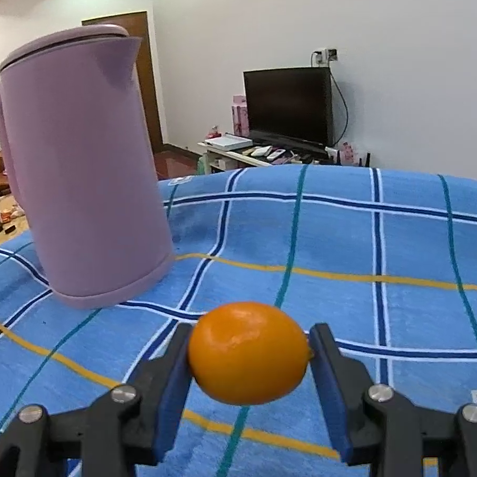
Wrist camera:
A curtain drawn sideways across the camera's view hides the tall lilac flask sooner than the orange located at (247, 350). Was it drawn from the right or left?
left

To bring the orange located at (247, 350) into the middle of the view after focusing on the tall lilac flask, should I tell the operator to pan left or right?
right

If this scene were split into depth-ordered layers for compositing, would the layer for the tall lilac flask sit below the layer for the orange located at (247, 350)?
yes

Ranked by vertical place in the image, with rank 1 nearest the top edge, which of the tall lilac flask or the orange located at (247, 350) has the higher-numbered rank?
the orange

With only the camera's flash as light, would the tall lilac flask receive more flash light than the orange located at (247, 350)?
no

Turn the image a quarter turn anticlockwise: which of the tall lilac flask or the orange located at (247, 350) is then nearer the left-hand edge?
the tall lilac flask

